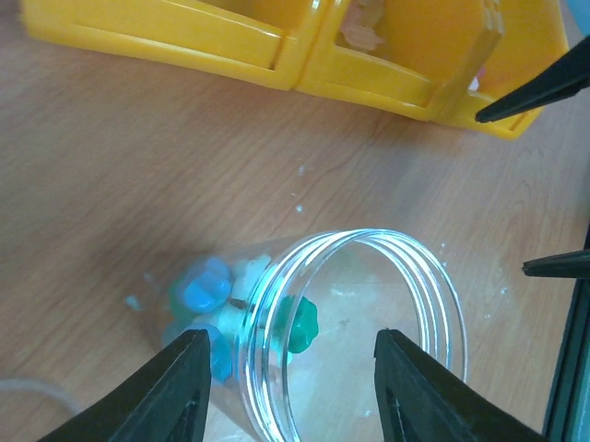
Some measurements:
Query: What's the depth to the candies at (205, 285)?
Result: About 14.1 cm from the camera.
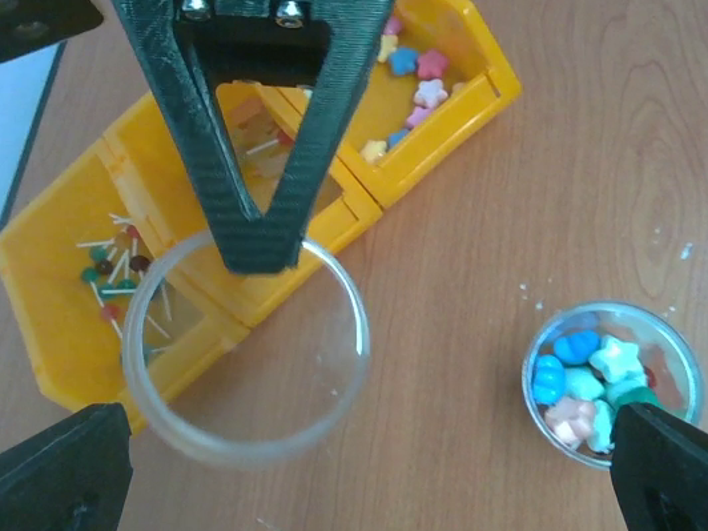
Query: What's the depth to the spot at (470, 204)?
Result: About 35.3 cm from the camera.
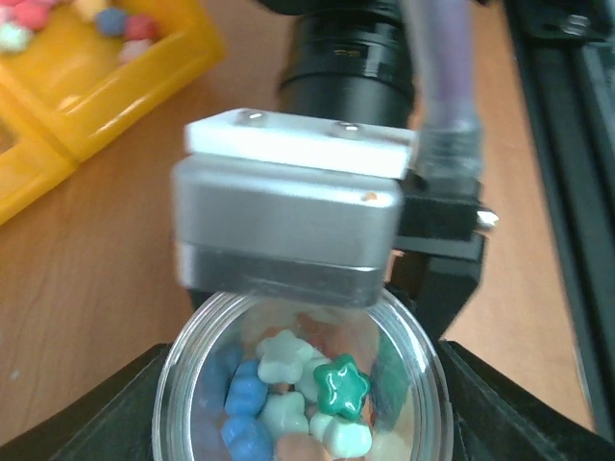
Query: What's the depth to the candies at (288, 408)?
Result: About 14.4 cm from the camera.
